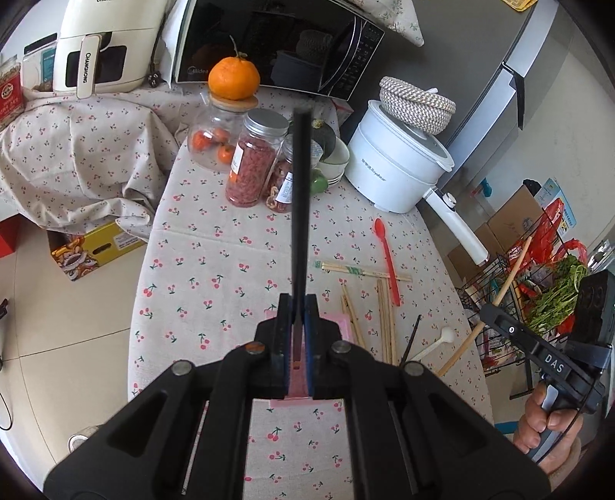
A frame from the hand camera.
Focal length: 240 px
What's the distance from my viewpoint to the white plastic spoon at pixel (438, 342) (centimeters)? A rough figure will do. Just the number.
34
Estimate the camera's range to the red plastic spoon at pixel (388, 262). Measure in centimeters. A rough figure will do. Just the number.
40
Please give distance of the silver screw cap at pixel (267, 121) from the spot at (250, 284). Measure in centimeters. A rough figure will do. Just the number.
21
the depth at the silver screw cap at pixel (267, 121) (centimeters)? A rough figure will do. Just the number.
26
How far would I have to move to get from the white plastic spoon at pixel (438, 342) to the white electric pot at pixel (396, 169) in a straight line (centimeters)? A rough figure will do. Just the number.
33
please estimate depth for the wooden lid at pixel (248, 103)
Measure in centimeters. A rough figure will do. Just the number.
32
